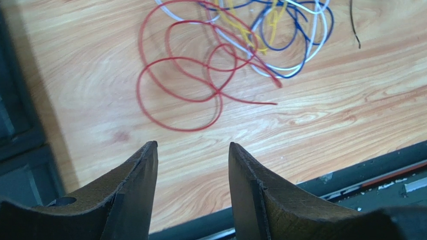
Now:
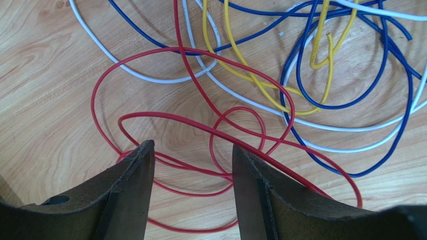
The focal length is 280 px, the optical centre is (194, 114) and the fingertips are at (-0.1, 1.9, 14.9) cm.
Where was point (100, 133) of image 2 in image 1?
[135, 50]
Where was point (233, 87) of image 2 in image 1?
[225, 32]
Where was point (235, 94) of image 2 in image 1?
[225, 36]
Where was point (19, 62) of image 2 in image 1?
out of view
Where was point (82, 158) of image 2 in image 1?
[116, 67]
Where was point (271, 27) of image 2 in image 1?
[249, 3]
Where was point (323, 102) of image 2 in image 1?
[270, 45]
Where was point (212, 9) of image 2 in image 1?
out of view
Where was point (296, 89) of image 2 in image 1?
[259, 36]
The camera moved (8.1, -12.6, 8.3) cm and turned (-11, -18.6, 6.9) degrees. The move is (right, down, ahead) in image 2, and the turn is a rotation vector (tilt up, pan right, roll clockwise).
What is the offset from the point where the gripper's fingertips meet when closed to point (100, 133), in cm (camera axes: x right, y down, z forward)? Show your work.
In image 1: (135, 50)
Lens distortion: small
With the camera's turn undone = (135, 50) rotated by (11, 18.6, -6.9) degrees = (215, -6)
Shift in y = -6 - 133 = -139 px
Pixels from centre = -6 - 114 = -120 px
Depth = (focal length * move down - pixels from centre * move ahead) / shift = (280 * (-12.6) - (-120) * 8.3) / (-139) = (-3528 - (-996)) / (-139) = -2532 / (-139) = 18.2 cm
Right of the camera = (x - centre x) * depth / focal length = (100 - 194) * 18.2 / 280 = -6.1 cm
Down from the camera = (y - centre y) * depth / focal length = (133 - 114) * 18.2 / 280 = 1.2 cm
Offset = (right, down, depth) - fingertips = (-6.1, 1.2, 18.2) - (-0.1, 1.9, 14.9) = (-6.0, -0.7, 3.3) cm
Would the fingertips close on that exact spot? no
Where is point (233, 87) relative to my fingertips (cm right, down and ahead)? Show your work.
In image 1: (225, 32)
Lens distortion: small
With the camera's turn undone = (225, 32) rotated by (11, 18.6, -6.9) degrees = (315, -52)
Shift in y = -52 - 87 = -139 px
Pixels from centre = -52 - 114 = -166 px
Depth = (focal length * move down - pixels from centre * move ahead) / shift = (280 * (-12.6) - (-166) * 8.3) / (-139) = (-3528 - (-1377.8)) / (-139) = -2150.2 / (-139) = 15.5 cm
Right of the camera = (x - centre x) * depth / focal length = (233 - 194) * 15.5 / 280 = 2.2 cm
Down from the camera = (y - centre y) * depth / focal length = (87 - 114) * 15.5 / 280 = -1.5 cm
Offset = (right, down, depth) - fingertips = (2.2, -1.5, 15.5) - (-0.1, 1.9, 14.9) = (2.3, -3.4, 0.6) cm
Would the fingertips close on that exact spot? no
